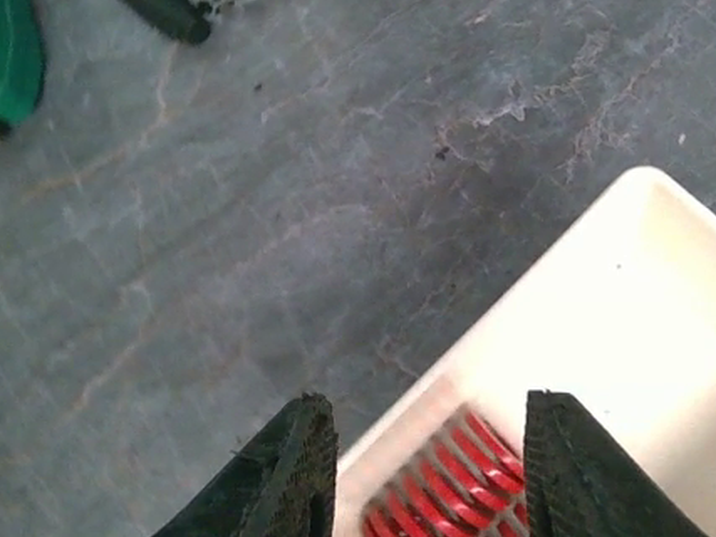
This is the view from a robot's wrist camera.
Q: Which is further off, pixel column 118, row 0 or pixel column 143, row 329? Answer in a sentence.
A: Pixel column 118, row 0 is more distant.
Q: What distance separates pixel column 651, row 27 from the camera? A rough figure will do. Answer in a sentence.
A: Its depth is about 249 mm.
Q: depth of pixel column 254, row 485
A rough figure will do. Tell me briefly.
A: Close to 74 mm.
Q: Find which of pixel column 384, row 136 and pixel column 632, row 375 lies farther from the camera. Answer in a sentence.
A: My answer is pixel column 384, row 136.
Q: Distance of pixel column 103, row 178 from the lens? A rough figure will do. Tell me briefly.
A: 311 mm.
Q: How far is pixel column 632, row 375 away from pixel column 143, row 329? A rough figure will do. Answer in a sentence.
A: They're about 197 mm apart.
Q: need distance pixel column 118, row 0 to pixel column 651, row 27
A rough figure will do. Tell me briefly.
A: Somewhere around 256 mm.
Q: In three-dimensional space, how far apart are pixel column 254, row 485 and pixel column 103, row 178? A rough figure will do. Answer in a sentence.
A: It's about 267 mm.
